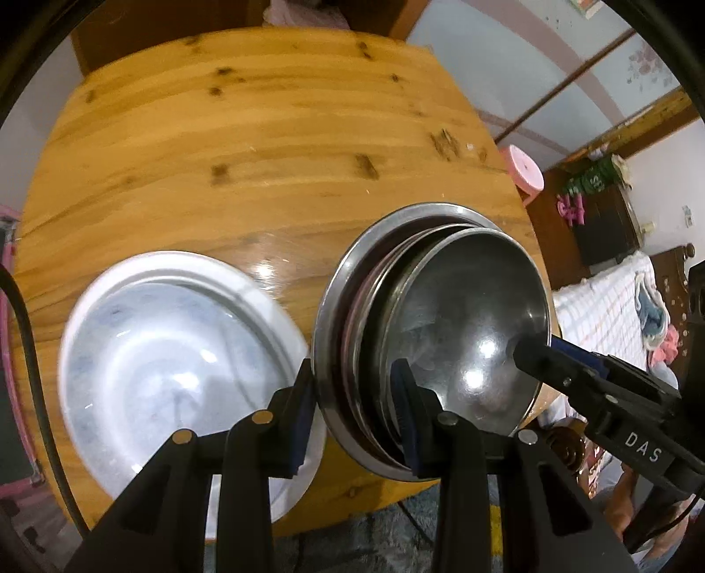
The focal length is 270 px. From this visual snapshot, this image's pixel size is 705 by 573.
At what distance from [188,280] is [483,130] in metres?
0.43

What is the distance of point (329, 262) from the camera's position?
215 millimetres

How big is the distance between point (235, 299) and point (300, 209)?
0.09 m

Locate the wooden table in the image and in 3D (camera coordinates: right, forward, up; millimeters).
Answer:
[246,146], at (-98, 212, 143)

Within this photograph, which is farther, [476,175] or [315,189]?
[476,175]

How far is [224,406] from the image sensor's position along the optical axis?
161 millimetres

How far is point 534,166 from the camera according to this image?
98.8cm

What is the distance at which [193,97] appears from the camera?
203 millimetres

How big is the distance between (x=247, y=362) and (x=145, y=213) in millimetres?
159

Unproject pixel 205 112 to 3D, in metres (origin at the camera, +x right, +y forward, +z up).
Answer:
(-0.154, 0.205, 0.196)

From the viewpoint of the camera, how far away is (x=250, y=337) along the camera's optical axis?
167 millimetres

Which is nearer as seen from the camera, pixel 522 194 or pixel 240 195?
pixel 240 195

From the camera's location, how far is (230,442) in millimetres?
63

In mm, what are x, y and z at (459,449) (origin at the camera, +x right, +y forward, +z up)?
(29, 61, -40)

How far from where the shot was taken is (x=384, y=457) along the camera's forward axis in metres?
0.11

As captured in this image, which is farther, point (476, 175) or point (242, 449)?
point (476, 175)

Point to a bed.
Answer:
[617, 309]

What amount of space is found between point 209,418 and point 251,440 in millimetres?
122

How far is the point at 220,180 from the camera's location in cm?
20.0
